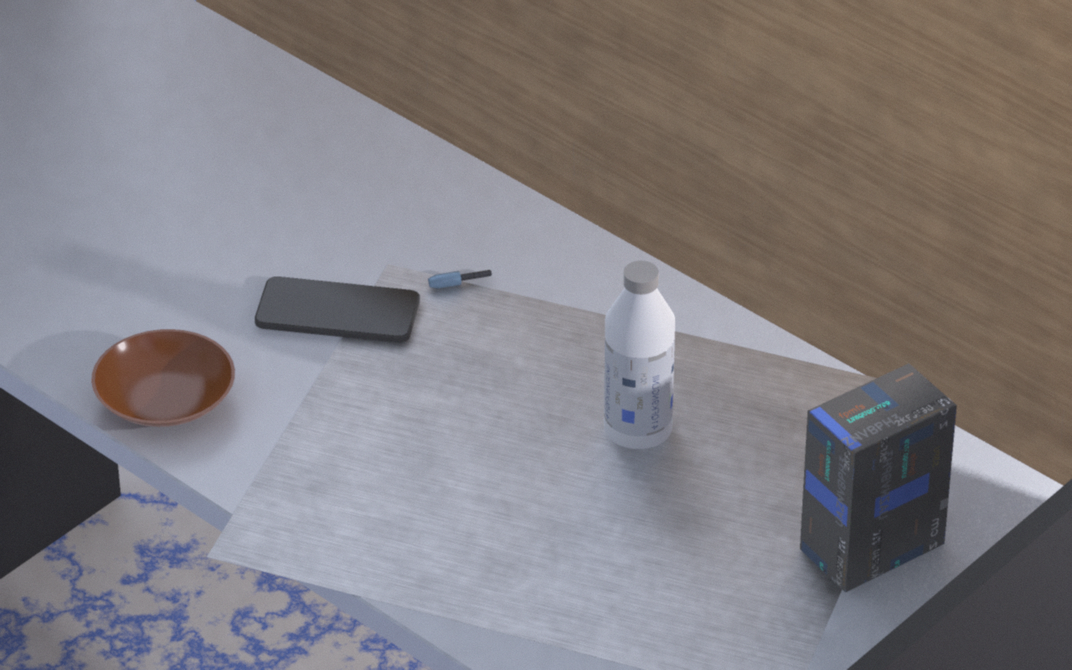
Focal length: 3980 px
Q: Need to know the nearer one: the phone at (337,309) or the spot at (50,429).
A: the phone at (337,309)
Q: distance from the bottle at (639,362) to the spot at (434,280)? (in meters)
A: 0.30 metres
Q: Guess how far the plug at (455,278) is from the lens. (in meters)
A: 3.66 metres
